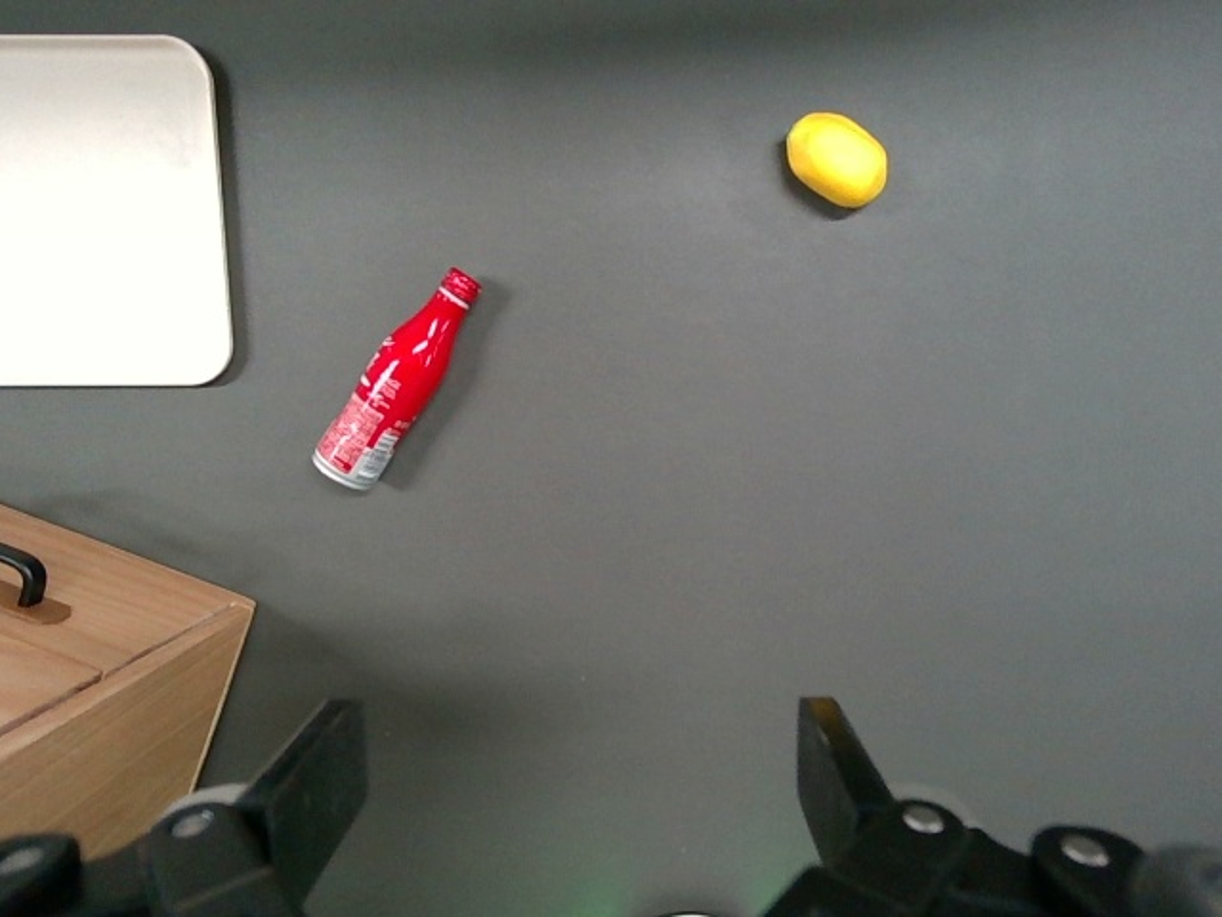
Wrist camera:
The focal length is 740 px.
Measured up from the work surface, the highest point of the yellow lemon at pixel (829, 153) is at 1.9 in.
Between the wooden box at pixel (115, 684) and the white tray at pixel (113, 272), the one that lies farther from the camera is the white tray.
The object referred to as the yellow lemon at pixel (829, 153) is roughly 3.2 in long.
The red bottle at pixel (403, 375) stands 1.9 in high.
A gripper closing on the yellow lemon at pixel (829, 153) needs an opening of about 2.1 in.
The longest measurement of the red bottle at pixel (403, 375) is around 7.4 in.
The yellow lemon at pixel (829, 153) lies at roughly 20.7 in from the camera.
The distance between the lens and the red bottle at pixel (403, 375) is 21.7 in.
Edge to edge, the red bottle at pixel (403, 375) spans 2.0 in.
